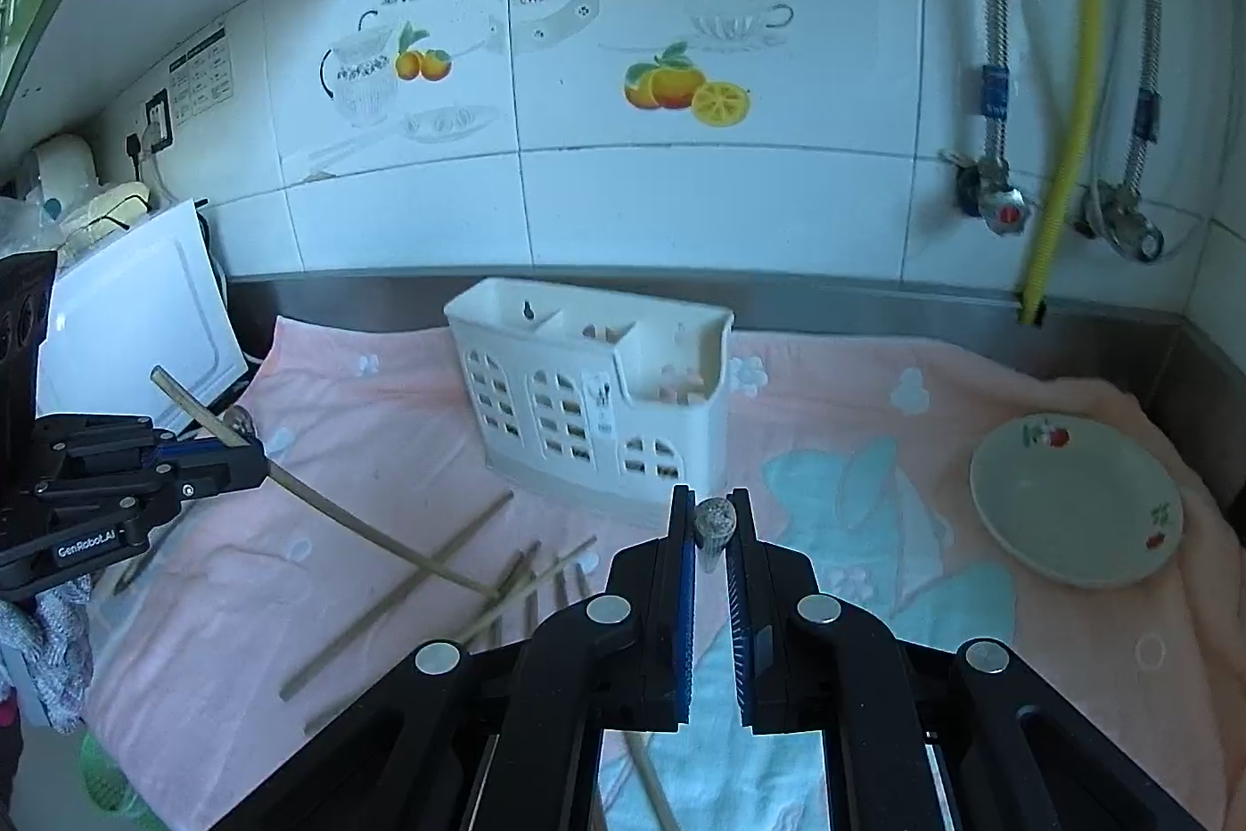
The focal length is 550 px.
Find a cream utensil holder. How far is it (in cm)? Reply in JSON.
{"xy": [598, 403], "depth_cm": 32.7}
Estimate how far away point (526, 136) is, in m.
0.423
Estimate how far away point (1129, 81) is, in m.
0.288
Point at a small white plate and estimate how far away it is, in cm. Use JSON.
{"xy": [1075, 510], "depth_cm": 34.1}
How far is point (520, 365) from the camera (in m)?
0.336
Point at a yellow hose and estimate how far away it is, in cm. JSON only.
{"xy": [1061, 189], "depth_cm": 35.6}
